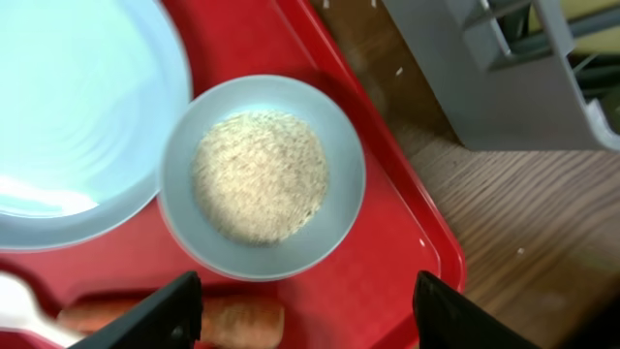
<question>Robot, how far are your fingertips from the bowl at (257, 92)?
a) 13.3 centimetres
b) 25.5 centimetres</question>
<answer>a)</answer>
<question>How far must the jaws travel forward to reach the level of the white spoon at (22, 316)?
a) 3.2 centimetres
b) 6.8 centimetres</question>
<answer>b)</answer>
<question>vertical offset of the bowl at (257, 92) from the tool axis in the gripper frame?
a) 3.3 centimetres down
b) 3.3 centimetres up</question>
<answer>b)</answer>
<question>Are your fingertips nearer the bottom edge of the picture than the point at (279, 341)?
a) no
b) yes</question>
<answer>a)</answer>
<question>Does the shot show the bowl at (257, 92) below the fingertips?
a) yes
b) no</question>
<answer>b)</answer>
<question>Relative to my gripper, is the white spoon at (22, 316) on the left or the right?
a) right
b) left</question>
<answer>b)</answer>
